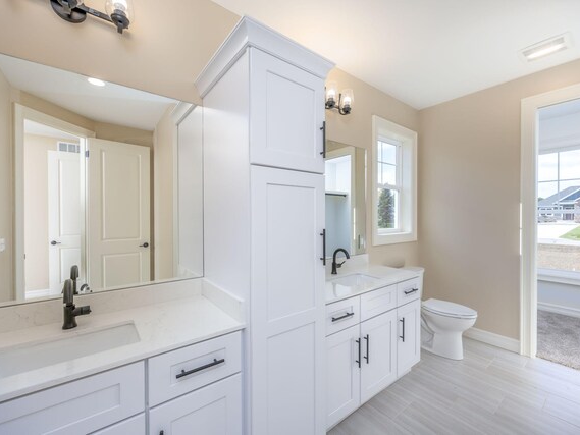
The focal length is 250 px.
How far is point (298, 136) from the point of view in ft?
4.31

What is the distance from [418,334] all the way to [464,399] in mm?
500

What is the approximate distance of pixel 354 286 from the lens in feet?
6.14

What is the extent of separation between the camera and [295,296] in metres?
1.28

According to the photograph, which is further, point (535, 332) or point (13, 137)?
point (535, 332)

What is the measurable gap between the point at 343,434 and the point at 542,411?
1.43m

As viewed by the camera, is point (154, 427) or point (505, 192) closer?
point (154, 427)

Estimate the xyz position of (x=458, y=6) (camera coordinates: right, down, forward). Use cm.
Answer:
(112, -140, 168)

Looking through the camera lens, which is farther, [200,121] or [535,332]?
[535,332]

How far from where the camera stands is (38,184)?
117 cm

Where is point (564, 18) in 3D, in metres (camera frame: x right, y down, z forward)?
(1.92, -1.39, 1.77)

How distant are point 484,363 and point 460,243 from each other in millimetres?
1194

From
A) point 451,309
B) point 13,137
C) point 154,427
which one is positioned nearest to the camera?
point 154,427

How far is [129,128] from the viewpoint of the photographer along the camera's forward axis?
4.75 feet

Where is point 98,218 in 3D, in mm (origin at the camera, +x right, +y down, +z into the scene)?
(-1047, 5, 1380)

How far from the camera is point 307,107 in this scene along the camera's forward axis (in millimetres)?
1348

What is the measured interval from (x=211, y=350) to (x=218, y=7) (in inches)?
80.2

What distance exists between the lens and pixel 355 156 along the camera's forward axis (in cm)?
251

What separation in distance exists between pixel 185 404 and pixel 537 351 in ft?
10.7

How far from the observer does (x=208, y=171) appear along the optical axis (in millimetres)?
1543

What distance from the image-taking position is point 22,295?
1141mm

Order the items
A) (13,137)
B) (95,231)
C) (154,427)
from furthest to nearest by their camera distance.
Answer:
(95,231) → (13,137) → (154,427)

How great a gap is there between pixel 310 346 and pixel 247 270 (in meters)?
0.57
